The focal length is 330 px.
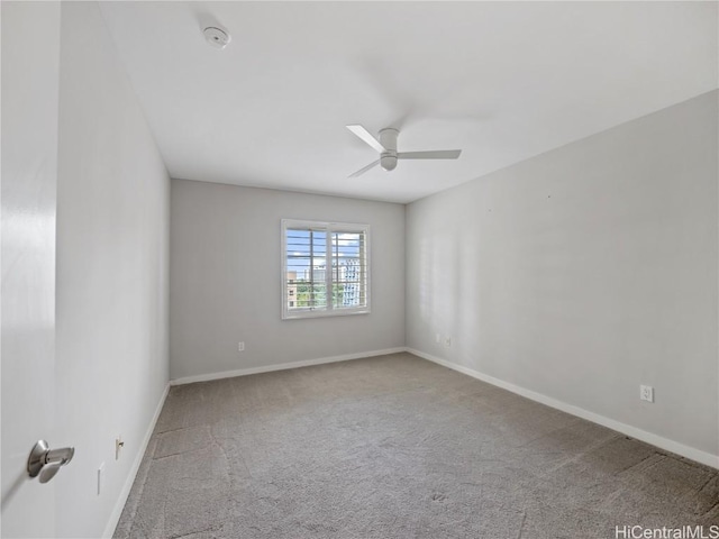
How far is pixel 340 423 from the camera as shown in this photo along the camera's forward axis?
289cm

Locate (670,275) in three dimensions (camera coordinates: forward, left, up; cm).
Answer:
(240, -229, -5)

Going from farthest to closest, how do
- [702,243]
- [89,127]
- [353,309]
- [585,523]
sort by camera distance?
1. [353,309]
2. [702,243]
3. [585,523]
4. [89,127]

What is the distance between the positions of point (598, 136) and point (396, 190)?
7.69ft

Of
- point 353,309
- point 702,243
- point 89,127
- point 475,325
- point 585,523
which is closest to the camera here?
point 89,127

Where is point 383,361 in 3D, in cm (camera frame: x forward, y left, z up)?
(486, -36, -137)

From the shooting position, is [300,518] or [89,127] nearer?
[89,127]

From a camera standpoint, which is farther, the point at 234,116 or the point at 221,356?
the point at 221,356

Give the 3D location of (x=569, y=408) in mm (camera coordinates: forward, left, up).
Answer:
(3068, -1975, -1308)

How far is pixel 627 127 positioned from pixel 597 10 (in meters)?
1.55

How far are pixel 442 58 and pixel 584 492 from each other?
8.83 feet

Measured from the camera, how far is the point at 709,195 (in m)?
2.21

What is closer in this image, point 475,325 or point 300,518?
point 300,518

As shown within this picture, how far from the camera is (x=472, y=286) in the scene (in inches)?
165

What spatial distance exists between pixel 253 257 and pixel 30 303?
381cm

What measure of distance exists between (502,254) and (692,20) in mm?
2403

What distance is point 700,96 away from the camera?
88.4 inches

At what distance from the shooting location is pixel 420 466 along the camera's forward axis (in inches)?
88.8

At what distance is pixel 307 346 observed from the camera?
4660 mm

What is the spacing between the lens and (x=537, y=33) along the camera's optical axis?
1.64m

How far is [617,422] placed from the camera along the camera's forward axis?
2.71m

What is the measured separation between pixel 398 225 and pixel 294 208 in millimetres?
1765

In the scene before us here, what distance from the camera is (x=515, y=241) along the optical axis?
11.8 feet
